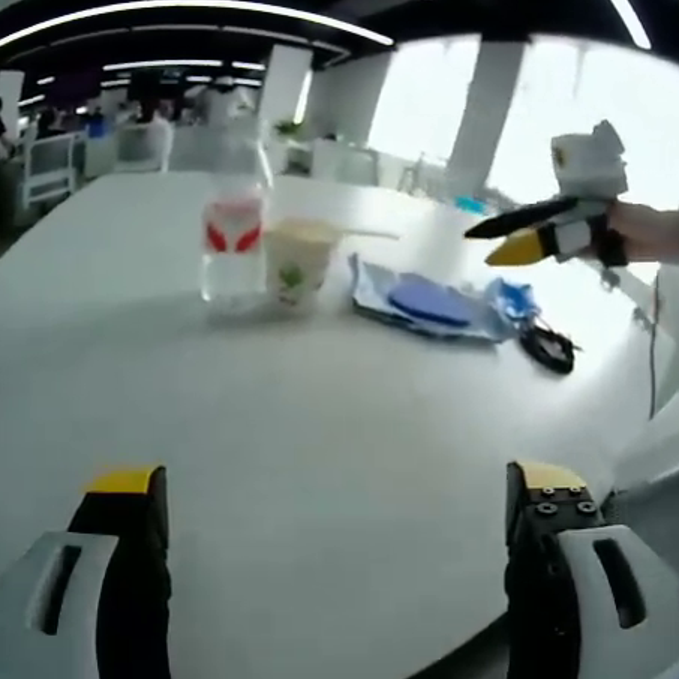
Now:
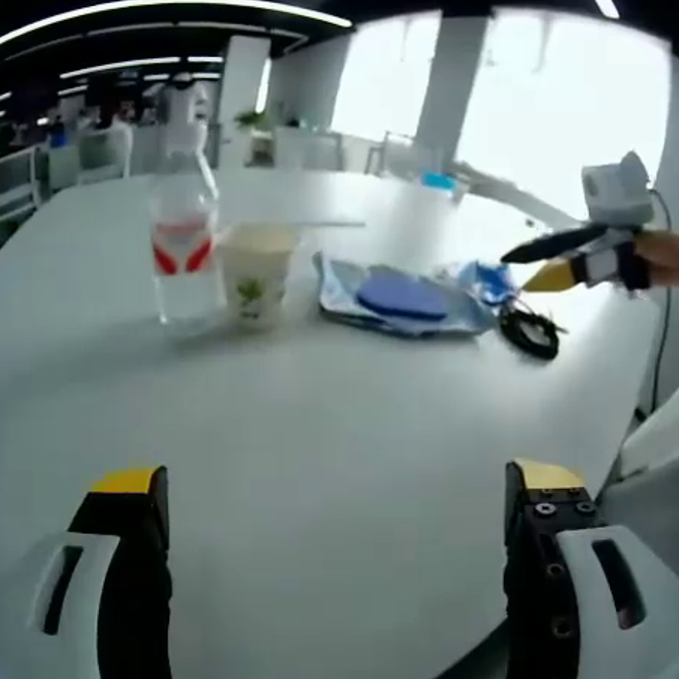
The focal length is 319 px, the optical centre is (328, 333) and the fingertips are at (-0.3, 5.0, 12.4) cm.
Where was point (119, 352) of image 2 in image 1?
[156, 322]
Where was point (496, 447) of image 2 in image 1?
[505, 452]
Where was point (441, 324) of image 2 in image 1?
[464, 330]
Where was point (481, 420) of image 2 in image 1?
[496, 420]
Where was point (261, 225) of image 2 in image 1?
[304, 220]
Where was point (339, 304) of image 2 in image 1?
[371, 301]
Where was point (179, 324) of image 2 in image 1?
[220, 301]
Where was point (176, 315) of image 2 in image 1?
[219, 292]
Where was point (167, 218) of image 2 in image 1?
[223, 198]
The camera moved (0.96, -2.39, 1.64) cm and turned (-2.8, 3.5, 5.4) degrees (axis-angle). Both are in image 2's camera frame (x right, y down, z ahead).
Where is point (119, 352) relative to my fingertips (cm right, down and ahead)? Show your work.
Match in image 1: (156, 322)
Lens distortion: too large to triangulate
Depth by eye: about 23.0 cm
Right of the camera: about -17.9 cm
Down from the camera: about 1.7 cm
From the fingertips = (right, down, depth) - fingertips = (-17.9, 1.7, 23.0) - (-0.3, 5.0, 12.4) = (-17.6, -3.3, 10.6) cm
Would the fingertips close on that exact spot? no
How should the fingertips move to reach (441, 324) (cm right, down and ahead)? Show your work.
Match in image 1: (464, 330)
Lens distortion: small
Corrected for the turn = (464, 330) rotated by (2.8, -3.5, -5.4) degrees = (440, 303)
Shift in y = 303 - 324 = -21 px
Pixels from centre = 303 - 333 = -30 px
Depth = (focal length * move down - pixels from centre * move ahead) / shift = (319 * (-2.39) - (-30) * 1.64) / (-21) = (-762.41 - (-49.2)) / (-21) = -713.21 / (-21) = 34.0 cm
Right of the camera: about 12.6 cm
Down from the camera: about -1.0 cm
From the fingertips = (right, down, depth) - fingertips = (12.6, -1.0, 34.0) - (-0.3, 5.0, 12.4) = (12.9, -6.0, 21.6) cm
Would the fingertips close on that exact spot? no
